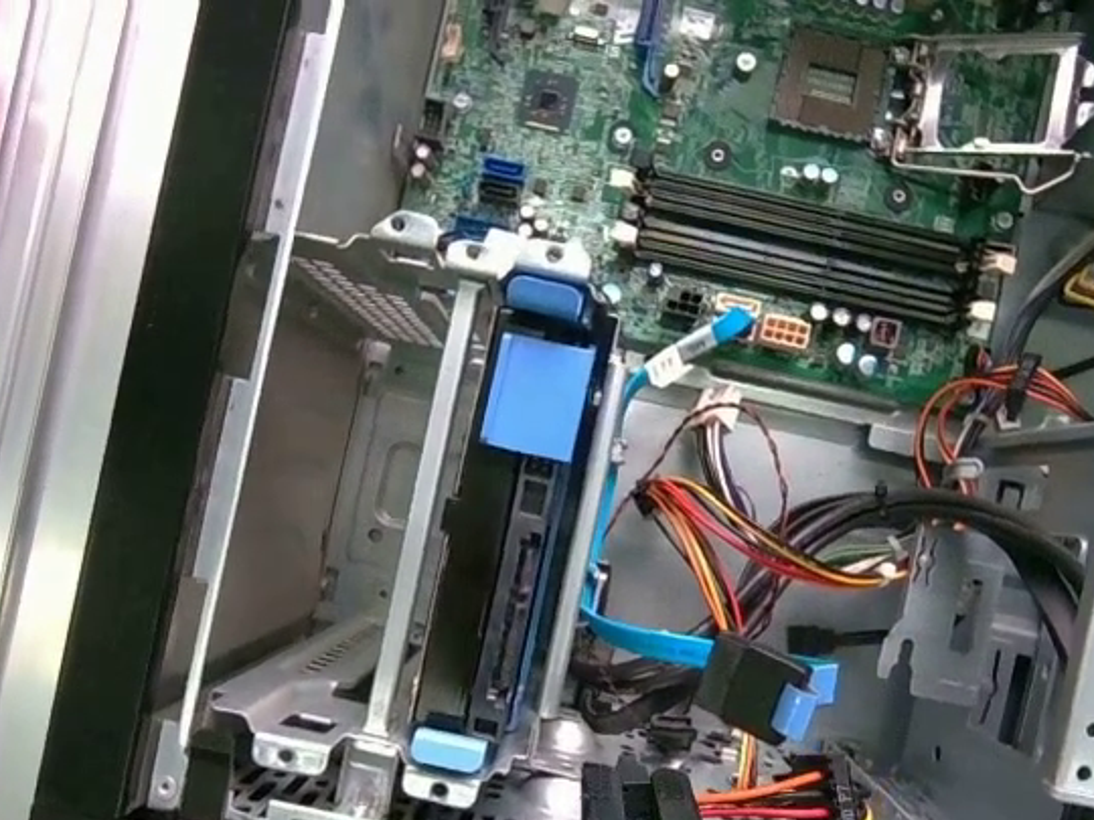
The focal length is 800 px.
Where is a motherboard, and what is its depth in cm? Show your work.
Location: (704, 140)
Endpoints: (404, 202), (1020, 202)
Apparent size = 1020 − 404 = 616 px
True size ≈ 24.7 cm
Depth = focal length × true size / apparent size = 800 × 24.7 / 616 = 32.1 cm
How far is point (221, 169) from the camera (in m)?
0.165
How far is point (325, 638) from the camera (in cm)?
27.2
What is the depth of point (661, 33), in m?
0.316
